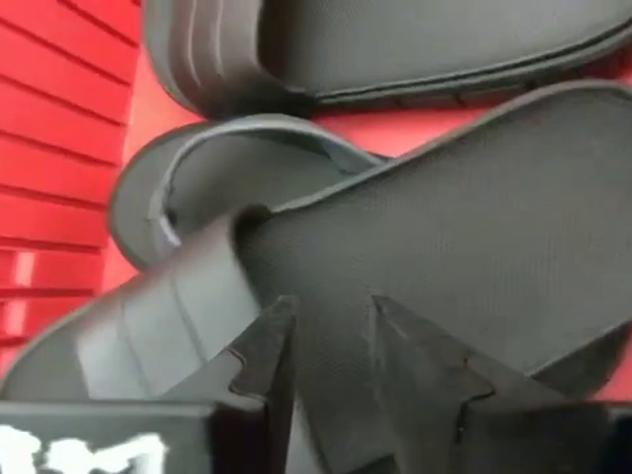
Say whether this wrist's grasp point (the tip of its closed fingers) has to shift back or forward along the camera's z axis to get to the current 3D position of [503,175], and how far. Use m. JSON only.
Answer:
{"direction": "forward", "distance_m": 0.037}

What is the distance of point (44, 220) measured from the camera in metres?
0.258

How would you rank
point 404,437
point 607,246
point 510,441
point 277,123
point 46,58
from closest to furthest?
point 510,441 → point 404,437 → point 607,246 → point 277,123 → point 46,58

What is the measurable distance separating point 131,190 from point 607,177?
9.44 inches

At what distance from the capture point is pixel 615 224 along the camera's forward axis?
0.141 meters

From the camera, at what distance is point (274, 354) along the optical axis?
0.070 meters

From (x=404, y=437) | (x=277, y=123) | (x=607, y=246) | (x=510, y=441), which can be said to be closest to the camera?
(x=510, y=441)

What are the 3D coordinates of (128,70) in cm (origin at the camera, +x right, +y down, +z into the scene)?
(-13.7, -12.1, 30.2)

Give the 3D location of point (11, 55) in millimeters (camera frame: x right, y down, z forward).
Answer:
(-178, -106, 236)

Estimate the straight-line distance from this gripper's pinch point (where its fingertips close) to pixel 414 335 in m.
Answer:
0.033

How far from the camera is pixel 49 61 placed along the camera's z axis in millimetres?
256

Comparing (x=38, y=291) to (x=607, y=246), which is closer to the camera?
(x=607, y=246)

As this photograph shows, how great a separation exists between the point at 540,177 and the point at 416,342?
0.318 feet

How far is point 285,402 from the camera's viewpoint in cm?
7.7

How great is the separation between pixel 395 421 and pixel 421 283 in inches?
2.75

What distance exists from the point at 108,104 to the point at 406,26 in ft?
0.697

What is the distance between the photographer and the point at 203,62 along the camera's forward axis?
20.9 cm

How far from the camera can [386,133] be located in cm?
21.0

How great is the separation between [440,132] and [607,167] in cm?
7.2

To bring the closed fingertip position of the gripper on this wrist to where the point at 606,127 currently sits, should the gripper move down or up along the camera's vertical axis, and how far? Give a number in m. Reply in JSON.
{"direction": "up", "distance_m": 0.055}

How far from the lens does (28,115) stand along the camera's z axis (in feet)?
0.807

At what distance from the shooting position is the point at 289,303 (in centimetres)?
9.8

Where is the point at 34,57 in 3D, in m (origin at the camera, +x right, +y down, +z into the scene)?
(-0.171, -0.109, 0.247)

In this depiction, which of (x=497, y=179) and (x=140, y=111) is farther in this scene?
(x=140, y=111)

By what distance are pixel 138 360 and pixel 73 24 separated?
0.806 ft

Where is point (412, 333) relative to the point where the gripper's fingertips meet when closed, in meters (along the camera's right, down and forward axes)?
(0.014, -0.001, -0.029)

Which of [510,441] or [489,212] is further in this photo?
[489,212]
